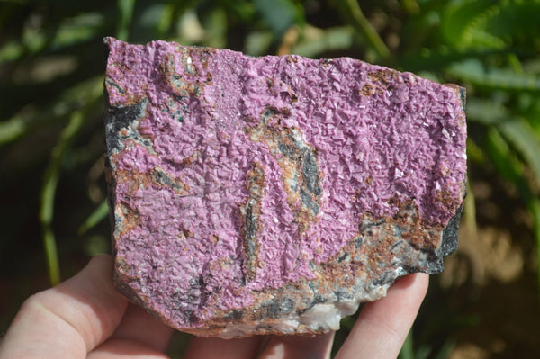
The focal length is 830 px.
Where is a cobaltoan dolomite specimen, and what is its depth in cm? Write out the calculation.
Location: (275, 183)
Edge pixels: (111, 183), (462, 186)
Span in the image = √((462 − 111)² + (186 − 183)²) = 351 px
Physical span ≈ 10.5 cm
Distance = focal length × physical span ÷ span in the image = 830 × 10.5 ÷ 351 = 24.8 cm
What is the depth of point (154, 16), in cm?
30.3
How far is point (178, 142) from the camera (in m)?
0.25
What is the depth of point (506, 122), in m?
0.32
